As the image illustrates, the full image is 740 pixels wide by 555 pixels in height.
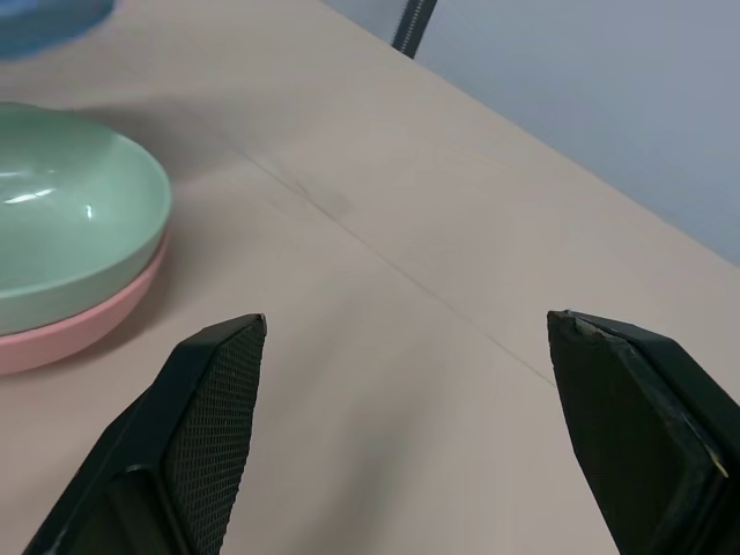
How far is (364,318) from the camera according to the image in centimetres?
29.8

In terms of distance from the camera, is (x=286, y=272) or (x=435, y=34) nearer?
(x=286, y=272)

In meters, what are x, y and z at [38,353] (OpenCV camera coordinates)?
(-0.131, 0.031, 0.182)

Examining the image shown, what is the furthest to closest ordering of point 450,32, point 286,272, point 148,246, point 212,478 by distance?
1. point 450,32
2. point 286,272
3. point 148,246
4. point 212,478

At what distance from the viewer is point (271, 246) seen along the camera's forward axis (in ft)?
1.02

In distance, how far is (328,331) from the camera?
28.0 cm

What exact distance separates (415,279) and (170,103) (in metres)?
0.25

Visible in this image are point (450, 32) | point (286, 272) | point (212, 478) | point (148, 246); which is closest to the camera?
point (212, 478)

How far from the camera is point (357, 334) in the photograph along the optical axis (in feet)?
0.94

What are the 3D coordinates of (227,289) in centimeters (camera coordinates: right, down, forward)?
(-8.2, 0.8, 27.2)

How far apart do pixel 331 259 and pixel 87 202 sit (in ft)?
0.50

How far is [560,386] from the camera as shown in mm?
96

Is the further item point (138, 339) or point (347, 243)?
point (347, 243)

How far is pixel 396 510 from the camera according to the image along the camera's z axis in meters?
0.22

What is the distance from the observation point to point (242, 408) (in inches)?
3.42

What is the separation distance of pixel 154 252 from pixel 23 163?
0.326ft

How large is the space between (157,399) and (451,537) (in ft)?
0.67

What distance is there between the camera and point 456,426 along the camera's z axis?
26.4 cm

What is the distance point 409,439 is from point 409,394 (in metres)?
0.03

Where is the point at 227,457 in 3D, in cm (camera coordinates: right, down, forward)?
(-2.3, 3.0, 7.7)

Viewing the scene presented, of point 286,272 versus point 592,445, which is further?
point 286,272

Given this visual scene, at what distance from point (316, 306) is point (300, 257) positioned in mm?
44

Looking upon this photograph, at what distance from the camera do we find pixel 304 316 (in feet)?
0.92
